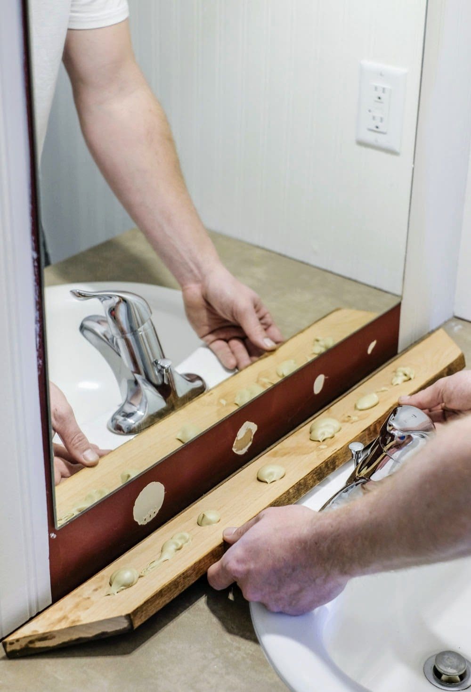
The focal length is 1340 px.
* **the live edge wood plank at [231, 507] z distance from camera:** 61.3 inches
